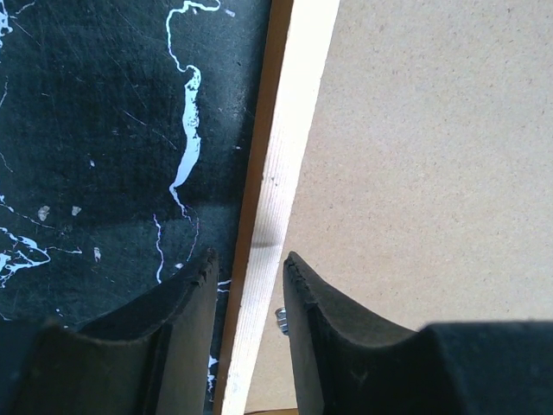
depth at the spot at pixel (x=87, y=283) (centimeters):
16.6
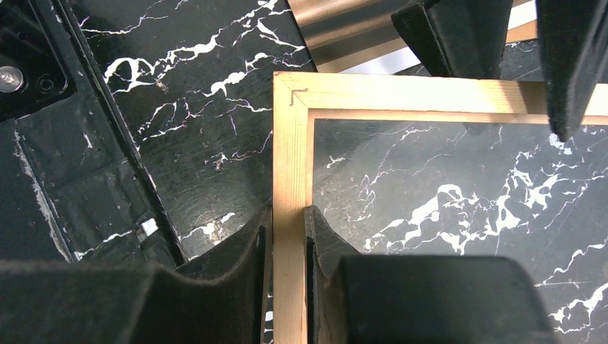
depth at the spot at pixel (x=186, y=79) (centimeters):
24.0
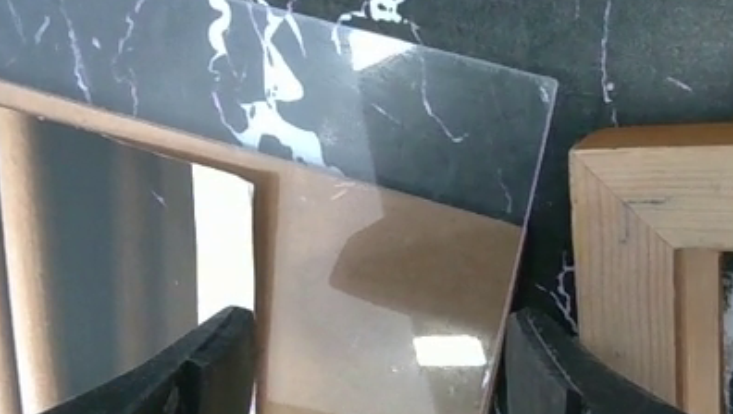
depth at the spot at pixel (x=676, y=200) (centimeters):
11.3
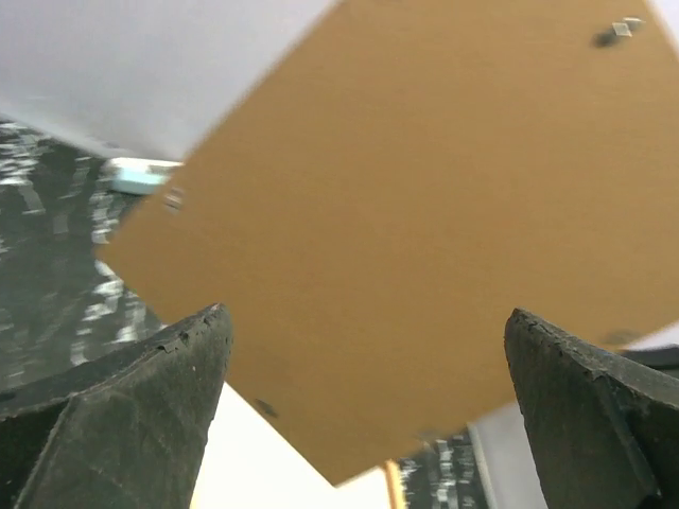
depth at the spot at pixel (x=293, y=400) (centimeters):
39.6
